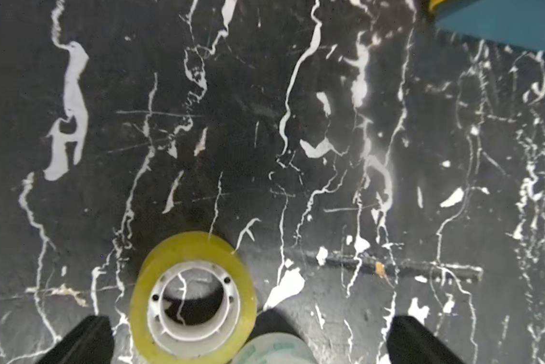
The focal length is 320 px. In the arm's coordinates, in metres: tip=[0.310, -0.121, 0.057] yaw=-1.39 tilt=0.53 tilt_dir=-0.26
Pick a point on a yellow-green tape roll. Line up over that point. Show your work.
Yellow-green tape roll: at (191, 249)
Where the gripper would land: (233, 288)
Error right in the picture ≈ -0.016 m
Error up in the picture ≈ 0.015 m
Picture right, in the arm's axes = (cos(yaw), sin(yaw)) = (cos(-1.39), sin(-1.39)) = (0.180, -0.984)
Picture up, in the arm's axes = (-sin(yaw), cos(yaw)) = (0.984, 0.180)
Move = error right × picture right + error up × picture up = -0.016 × (0.180, -0.984) + 0.015 × (0.984, 0.180) = (0.012, 0.018) m
New position = tip + move = (0.310, -0.121) + (0.012, 0.018) = (0.322, -0.103) m
Length of the move = √(0.012² + 0.018²) = 0.022 m
Lined up before moving (within 0.02 m)? 0.022 ≥ 0.02, so no
